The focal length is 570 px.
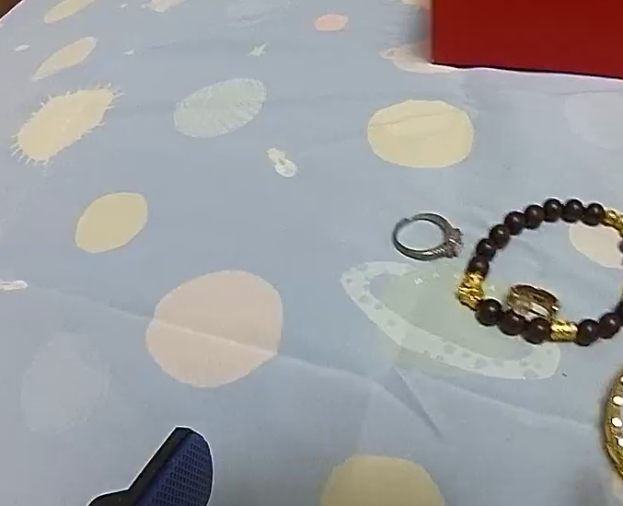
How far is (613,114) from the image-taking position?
22.4 centimetres

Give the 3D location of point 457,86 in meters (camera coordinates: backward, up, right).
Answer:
(-0.252, 0.078, 0.066)

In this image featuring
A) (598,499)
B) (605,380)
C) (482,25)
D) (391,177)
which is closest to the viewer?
(598,499)

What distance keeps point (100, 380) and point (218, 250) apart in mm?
64

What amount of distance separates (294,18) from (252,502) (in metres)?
0.27

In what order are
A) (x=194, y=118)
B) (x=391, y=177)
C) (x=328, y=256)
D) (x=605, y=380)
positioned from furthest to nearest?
(x=194, y=118)
(x=391, y=177)
(x=328, y=256)
(x=605, y=380)

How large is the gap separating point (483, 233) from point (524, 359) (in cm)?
5.2

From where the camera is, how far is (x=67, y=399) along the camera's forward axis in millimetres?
180

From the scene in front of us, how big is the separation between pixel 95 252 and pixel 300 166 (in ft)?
0.30

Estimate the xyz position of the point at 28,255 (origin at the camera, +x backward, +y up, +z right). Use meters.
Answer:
(-0.230, 0.000, -0.126)

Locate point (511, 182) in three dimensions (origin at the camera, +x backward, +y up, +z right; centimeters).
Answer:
(-20.8, 2.8, 7.6)

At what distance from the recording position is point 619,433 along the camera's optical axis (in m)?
0.13

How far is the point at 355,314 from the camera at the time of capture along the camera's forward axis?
0.18 m

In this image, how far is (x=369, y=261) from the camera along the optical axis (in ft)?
0.64

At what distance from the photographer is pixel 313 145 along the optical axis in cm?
24.0

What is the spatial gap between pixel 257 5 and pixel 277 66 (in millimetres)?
85

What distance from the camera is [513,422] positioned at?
0.15 meters

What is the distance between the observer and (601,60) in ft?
0.78

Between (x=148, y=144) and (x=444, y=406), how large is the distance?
0.606ft

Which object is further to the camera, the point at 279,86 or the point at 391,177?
the point at 279,86

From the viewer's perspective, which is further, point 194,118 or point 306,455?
point 194,118

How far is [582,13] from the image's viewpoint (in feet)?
0.72

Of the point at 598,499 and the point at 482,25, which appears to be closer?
the point at 598,499
